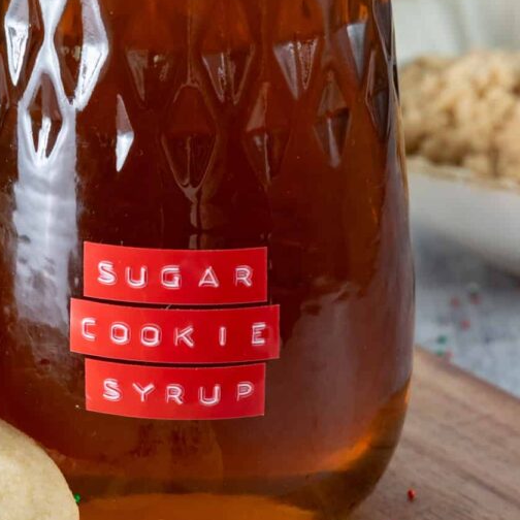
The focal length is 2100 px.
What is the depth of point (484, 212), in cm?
51.4
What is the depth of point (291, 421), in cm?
35.3
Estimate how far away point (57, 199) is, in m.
0.346
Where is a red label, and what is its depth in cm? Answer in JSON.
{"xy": [174, 332], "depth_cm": 34.3}
